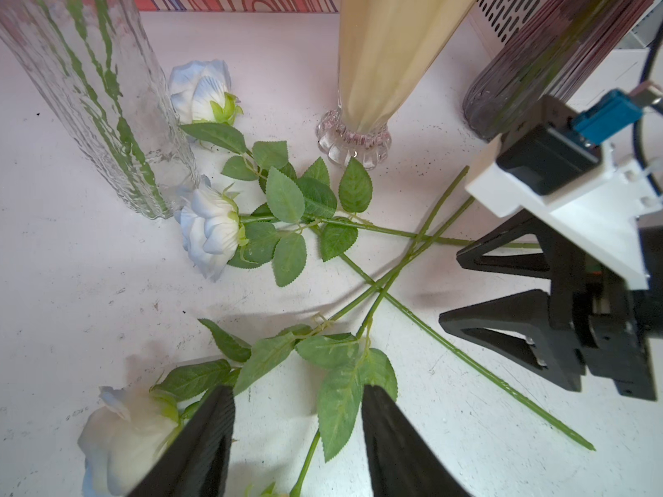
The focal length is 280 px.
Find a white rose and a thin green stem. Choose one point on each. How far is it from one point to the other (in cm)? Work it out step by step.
White rose: pixel (207, 218), depth ≈ 23.0 cm
Thin green stem: pixel (307, 463), depth ≈ 21.3 cm
Offset in the image plane ≈ 19.5 cm
Depth offset = 23.0 - 21.3 = 1.7 cm
Distance = √(offset in the image plane² + depth offset²) = √(19.5² + 1.7²) = 19.6 cm
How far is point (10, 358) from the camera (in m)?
0.222
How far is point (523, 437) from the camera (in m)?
0.237
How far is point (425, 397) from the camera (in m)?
0.242
